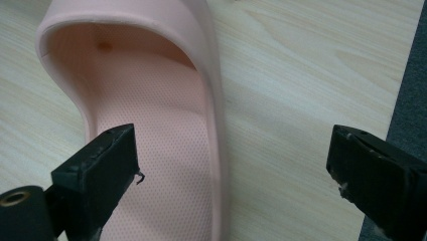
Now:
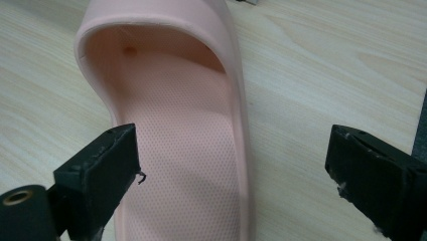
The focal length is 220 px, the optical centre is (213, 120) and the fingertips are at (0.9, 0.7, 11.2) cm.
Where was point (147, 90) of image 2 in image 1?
[121, 88]
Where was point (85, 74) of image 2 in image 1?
[49, 73]
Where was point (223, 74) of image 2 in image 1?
[197, 72]
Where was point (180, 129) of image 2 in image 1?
[154, 128]
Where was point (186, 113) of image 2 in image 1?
[160, 112]
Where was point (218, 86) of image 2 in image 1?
[193, 85]
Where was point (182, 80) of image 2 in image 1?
[157, 78]
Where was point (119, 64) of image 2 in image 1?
[90, 61]
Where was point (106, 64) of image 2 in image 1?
[75, 61]
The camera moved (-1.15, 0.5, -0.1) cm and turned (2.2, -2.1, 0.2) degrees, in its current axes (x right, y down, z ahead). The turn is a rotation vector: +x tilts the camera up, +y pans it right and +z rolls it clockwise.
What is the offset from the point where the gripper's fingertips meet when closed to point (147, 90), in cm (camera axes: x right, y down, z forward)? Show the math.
In image 1: (121, 88)
Lens distortion: small
Corrected for the turn = (121, 88) rotated by (-2.2, 2.1, -0.2) degrees = (131, 97)
Parallax in x = 131 - 147 = -16 px
Pixels from centre = 131 - 213 = -82 px
Depth = (focal length × move right - pixels from centre × move ahead) / parallax = (220 × (-1.15) - (-82) × (-0.1)) / (-16) = (-253 - 8.2) / (-16) = -261.2 / (-16) = 16.3 cm
Right of the camera = (x - centre x) × depth / focal length = (147 - 213) × 16.3 / 220 = -4.9 cm
Down from the camera = (y - centre y) × depth / focal length = (90 - 120) × 16.3 / 220 = -2.2 cm
Offset = (right, down, depth) - fingertips = (-4.9, -2.2, 16.3) - (0.9, 0.7, 11.2) = (-5.8, -2.9, 5.1) cm
Between the fingers? no
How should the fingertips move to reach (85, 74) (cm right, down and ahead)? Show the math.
In image 1: (49, 73)
Lens distortion: small
Corrected for the turn = (49, 73) rotated by (-2.2, 2.1, -0.2) degrees = (62, 83)
Parallax in x = 62 - 85 = -23 px
Pixels from centre = 62 - 213 = -151 px
Depth = (focal length × move right - pixels from centre × move ahead) / parallax = (220 × (-1.15) - (-151) × (-0.1)) / (-23) = (-253 - 15.1) / (-23) = -268.1 / (-23) = 11.7 cm
Right of the camera = (x - centre x) × depth / focal length = (85 - 213) × 11.7 / 220 = -6.8 cm
Down from the camera = (y - centre y) × depth / focal length = (74 - 120) × 11.7 / 220 = -2.4 cm
Offset = (right, down, depth) - fingertips = (-6.8, -2.4, 11.7) - (0.9, 0.7, 11.2) = (-7.7, -3.1, 0.5) cm
Between the fingers? no
